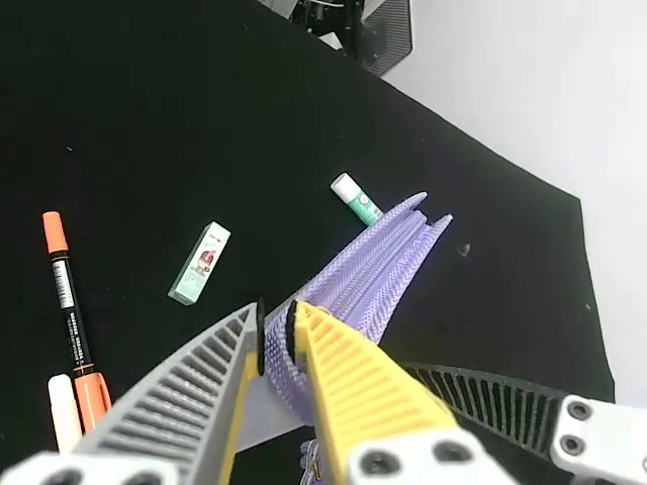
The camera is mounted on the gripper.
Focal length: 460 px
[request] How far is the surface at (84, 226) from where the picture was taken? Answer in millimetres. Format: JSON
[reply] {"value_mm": 305}
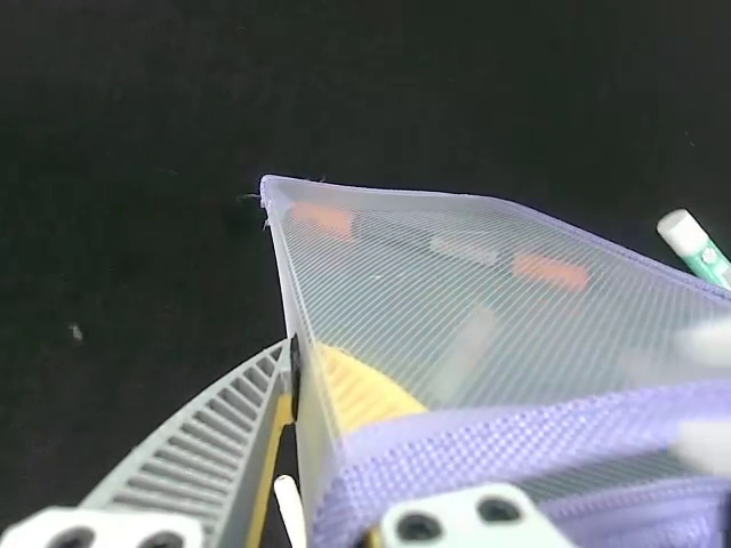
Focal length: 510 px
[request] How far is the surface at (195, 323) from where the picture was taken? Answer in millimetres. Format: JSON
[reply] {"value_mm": 282}
